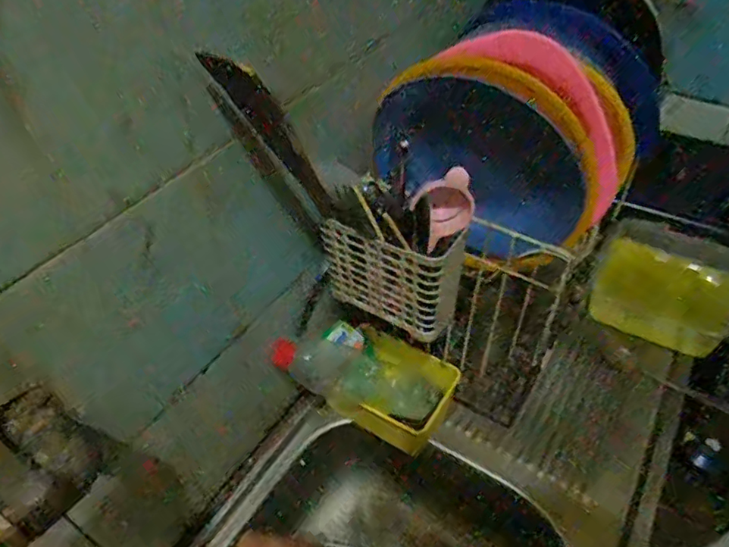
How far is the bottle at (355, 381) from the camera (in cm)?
72.2
